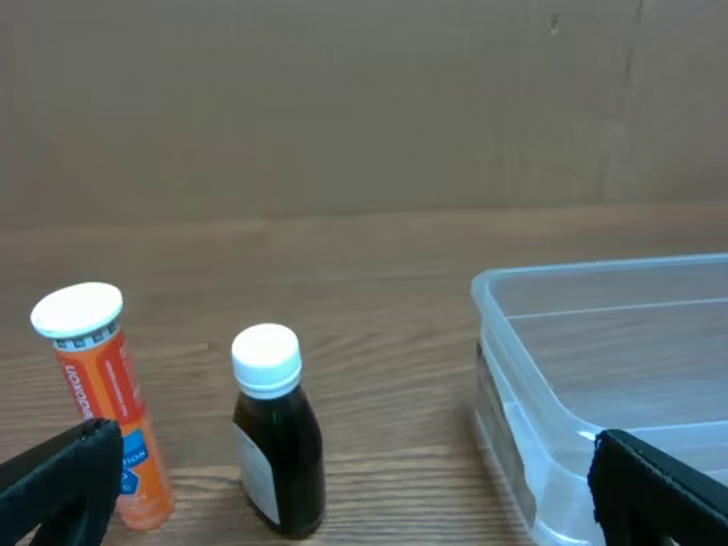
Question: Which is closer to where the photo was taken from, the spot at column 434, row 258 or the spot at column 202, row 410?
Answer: the spot at column 202, row 410

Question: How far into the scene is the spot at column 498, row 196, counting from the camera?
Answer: roughly 63.2 centimeters

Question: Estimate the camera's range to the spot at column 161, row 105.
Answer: roughly 53.6 centimeters

